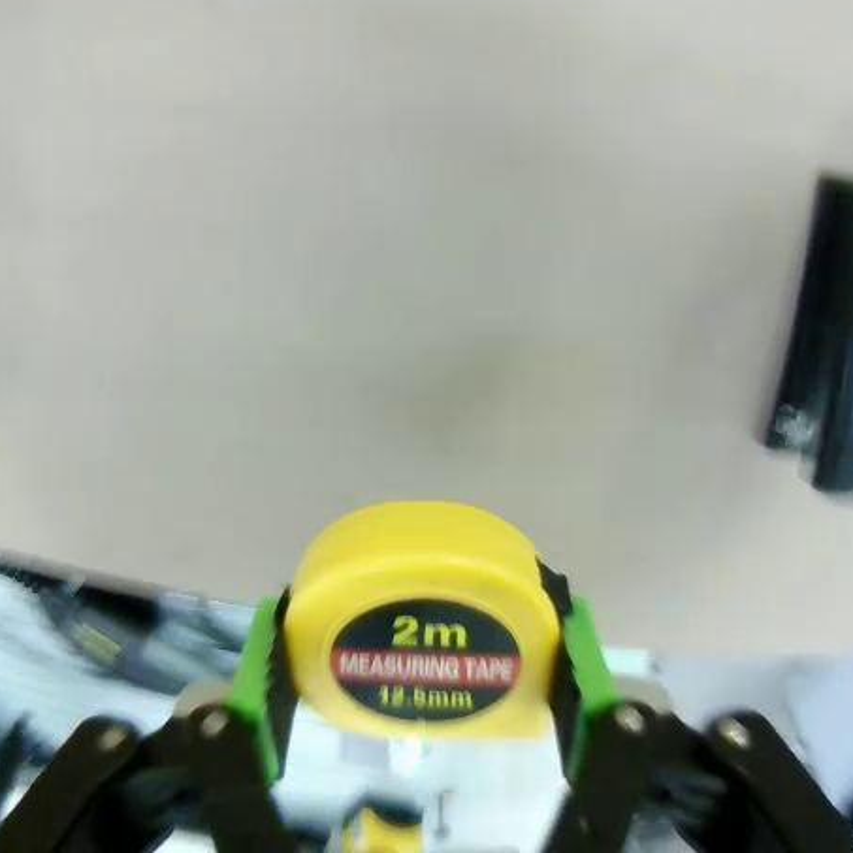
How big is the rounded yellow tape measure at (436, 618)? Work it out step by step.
Real size ≈ 5.0 cm
Endpoints: (285, 618), (556, 618)
Apparent size = 556 - 285 = 271 px
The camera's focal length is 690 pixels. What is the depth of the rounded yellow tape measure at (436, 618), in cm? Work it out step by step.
Distance = focal length × real size / apparent size = 690 × 5.0 / 271 = 12.7 cm
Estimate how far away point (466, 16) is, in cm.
19.0
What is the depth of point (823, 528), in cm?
29.7
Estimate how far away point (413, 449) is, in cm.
27.6
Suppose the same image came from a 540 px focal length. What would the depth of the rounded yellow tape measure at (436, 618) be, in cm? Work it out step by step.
Distance = focal length × real size / apparent size = 540 × 5.0 / 271 = 10.0 cm
